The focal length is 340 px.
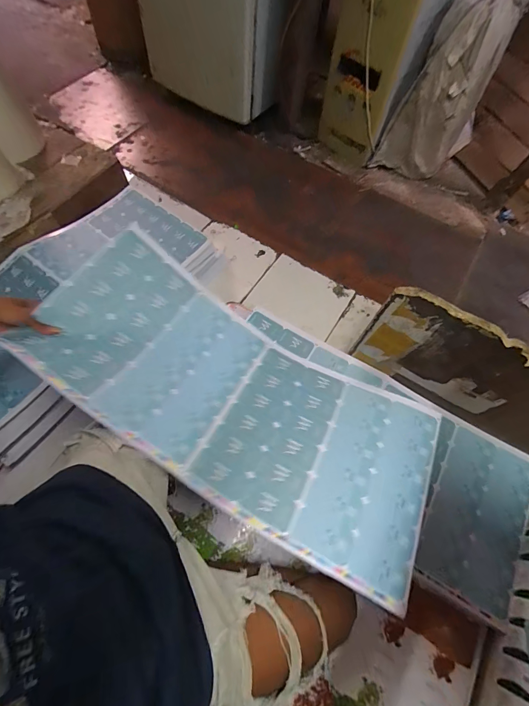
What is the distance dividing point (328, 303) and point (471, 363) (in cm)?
54.1

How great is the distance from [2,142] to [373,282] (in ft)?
4.370

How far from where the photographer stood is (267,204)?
1598 mm

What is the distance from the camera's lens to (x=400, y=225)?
4.036 feet

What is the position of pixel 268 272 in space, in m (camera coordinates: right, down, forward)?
(0.013, -0.286, 1.178)

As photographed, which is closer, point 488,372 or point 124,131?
point 488,372

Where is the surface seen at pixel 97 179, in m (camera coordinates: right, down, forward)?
(-0.547, -0.569, 1.077)

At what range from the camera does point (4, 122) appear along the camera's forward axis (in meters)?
1.061

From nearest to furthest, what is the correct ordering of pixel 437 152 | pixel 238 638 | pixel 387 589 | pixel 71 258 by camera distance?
pixel 238 638, pixel 387 589, pixel 71 258, pixel 437 152

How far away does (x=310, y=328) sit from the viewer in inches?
44.24

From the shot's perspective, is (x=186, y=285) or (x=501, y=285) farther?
(x=501, y=285)

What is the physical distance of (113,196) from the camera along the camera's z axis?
106.6 centimetres

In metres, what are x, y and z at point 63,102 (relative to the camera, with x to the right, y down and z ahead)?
(-0.921, -1.147, 1.488)

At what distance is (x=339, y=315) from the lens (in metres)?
1.122

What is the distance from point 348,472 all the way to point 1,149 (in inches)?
56.42

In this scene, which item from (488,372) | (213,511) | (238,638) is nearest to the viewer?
(238,638)

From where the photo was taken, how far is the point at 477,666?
0.678 meters

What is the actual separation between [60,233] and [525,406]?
125.3 cm

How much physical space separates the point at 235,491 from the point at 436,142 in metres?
1.428

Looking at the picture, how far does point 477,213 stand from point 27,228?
164.7 cm

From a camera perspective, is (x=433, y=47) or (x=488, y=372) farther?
(x=433, y=47)

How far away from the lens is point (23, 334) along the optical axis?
1.944 feet

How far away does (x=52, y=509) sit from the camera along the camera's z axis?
420 millimetres
